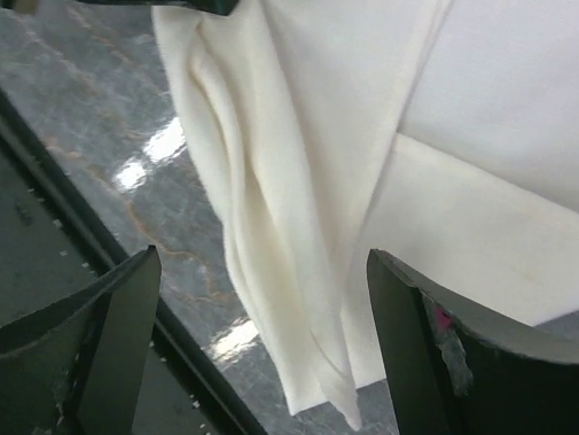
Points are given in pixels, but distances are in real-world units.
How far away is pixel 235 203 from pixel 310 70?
7.8 cm

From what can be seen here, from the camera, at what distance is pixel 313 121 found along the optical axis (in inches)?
9.01

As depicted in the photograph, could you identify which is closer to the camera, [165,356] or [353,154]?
[353,154]

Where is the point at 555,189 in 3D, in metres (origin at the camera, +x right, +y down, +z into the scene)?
(0.128, -0.013, 0.219)

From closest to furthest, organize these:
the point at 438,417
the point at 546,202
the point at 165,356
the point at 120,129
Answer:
the point at 438,417 → the point at 546,202 → the point at 120,129 → the point at 165,356

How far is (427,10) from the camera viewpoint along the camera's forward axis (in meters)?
0.213

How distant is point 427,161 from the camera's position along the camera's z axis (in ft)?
0.738

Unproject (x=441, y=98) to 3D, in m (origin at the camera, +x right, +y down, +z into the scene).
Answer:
(0.074, -0.058, 0.219)

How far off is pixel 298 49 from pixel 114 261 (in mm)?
159

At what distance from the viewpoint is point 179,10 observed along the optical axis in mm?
215

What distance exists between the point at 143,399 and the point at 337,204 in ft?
0.543

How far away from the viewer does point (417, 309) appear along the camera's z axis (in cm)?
10.4

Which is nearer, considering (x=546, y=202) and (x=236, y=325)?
(x=546, y=202)

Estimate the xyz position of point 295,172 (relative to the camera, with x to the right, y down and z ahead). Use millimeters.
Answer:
(3, -23, 229)

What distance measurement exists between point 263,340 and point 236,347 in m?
0.019

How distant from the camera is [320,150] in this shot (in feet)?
0.757

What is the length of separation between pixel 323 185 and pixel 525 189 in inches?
3.84

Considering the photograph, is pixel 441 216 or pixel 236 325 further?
pixel 236 325

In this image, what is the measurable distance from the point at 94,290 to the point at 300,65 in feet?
0.528

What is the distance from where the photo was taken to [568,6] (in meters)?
0.205

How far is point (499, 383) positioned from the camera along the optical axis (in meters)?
0.069

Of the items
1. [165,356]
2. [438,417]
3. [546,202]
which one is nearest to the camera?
[438,417]

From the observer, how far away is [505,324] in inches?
3.48
